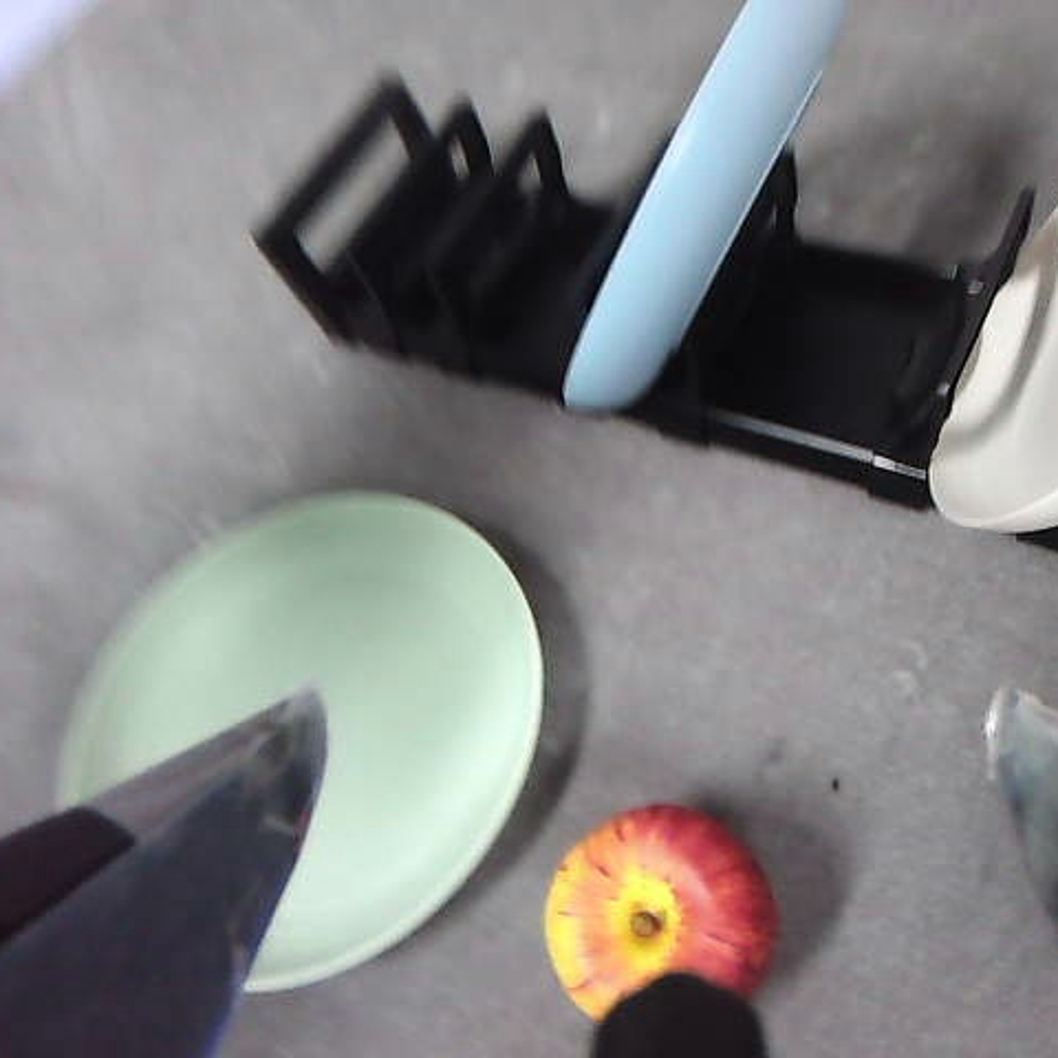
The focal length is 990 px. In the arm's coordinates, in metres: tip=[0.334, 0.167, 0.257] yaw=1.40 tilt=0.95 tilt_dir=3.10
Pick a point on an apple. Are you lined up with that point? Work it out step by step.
Apple: pixel (657, 893)
Going straight down, the gripper lands at: (769, 961)
Gap right in the image ~ -0.031 m
Gap up in the image ~ 0.017 m
Image right, in the arm's axes = (cos(yaw), sin(yaw)) = (cos(1.40), sin(1.40)) = (0.170, 0.985)
Image up, in the arm's axes = (-sin(yaw), cos(yaw)) = (-0.985, 0.170)
Move = gap right * image right + gap up * image up = -0.031 * (0.170, 0.985) + 0.017 * (-0.985, 0.170) = (-0.022, -0.028) m
Goal = tip + move = (0.334, 0.167) + (-0.022, -0.028) = (0.312, 0.139) m
Distance to move = sqrt((-0.022)**2 + (-0.028)**2) = 0.036 m
Lined up (within 0.02 m)? 0.036 >= 0.02, so no
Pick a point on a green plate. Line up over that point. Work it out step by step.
Green plate: pixel (364, 596)
Going straight down, the gripper lands at: (769, 961)
Gap right in the image ~ -0.172 m
Gap up in the image ~ 0.155 m
Image right, in the arm's axes = (cos(yaw), sin(yaw)) = (cos(1.40), sin(1.40)) = (0.170, 0.985)
Image up, in the arm's axes = (-sin(yaw), cos(yaw)) = (-0.985, 0.170)
Move = gap right * image right + gap up * image up = -0.172 * (0.170, 0.985) + 0.155 * (-0.985, 0.170) = (-0.182, -0.143) m
Goal = tip + move = (0.334, 0.167) + (-0.182, -0.143) = (0.152, 0.024) m
Distance to move = sqrt((-0.182)**2 + (-0.143)**2) = 0.231 m
Lined up before the move (within 0.02 m)? 0.231 >= 0.02, so no
